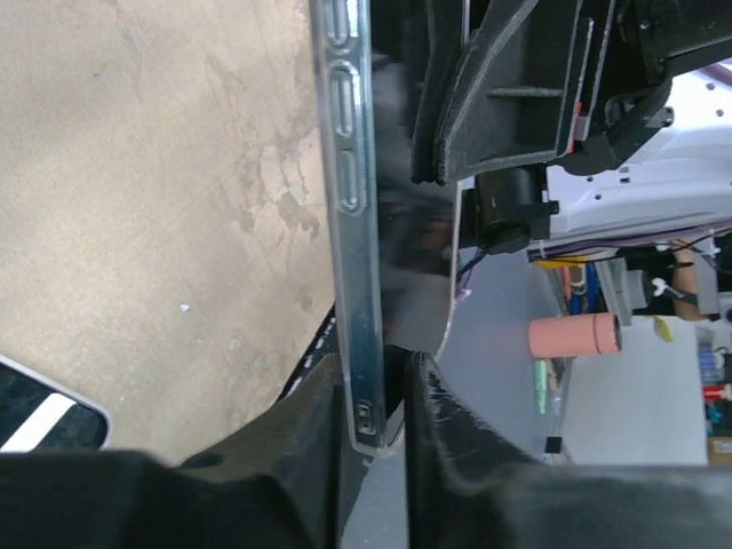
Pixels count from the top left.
### Say which is more distant from the camera: the point at (341,46) or the point at (53,48).
The point at (53,48)

### Estimate the camera's range to the point at (434,402). I need it in inches.
3.9 in

### Measure the point at (275,225) to the point at (53,48), straight line. I need it in inches.
6.6 in

### Need depth of the point at (395,406) from the camera. I need it in inches.
5.2 in

### please estimate depth for the point at (312,135)
I need it in inches.
17.0 in

### Tell me the distance from the viewpoint to the point at (78,128). I need it in inches.
10.8 in

